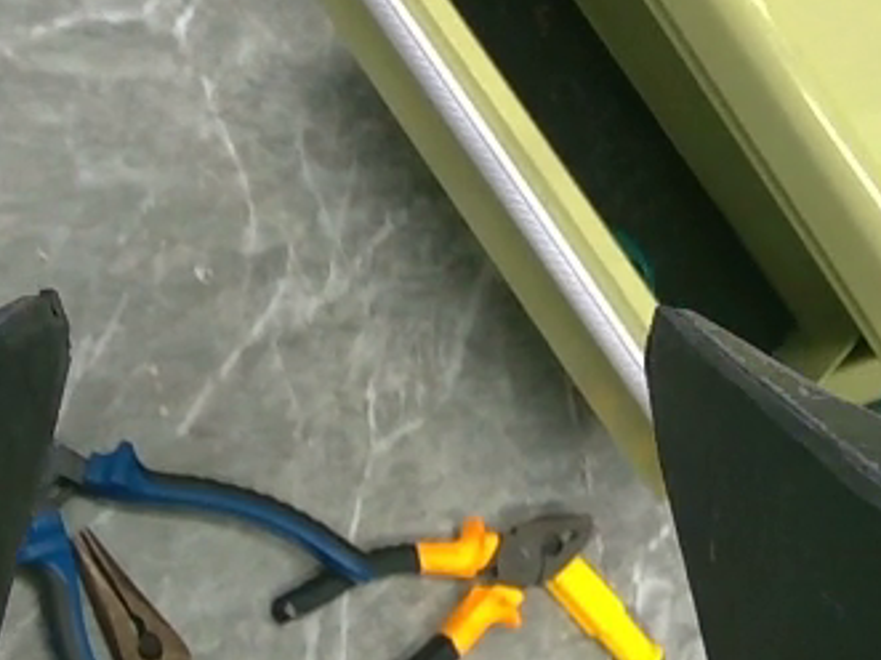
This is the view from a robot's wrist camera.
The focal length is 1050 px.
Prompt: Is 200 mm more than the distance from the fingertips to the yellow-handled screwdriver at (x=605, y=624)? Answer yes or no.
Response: no

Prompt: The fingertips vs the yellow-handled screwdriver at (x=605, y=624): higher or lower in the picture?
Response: higher

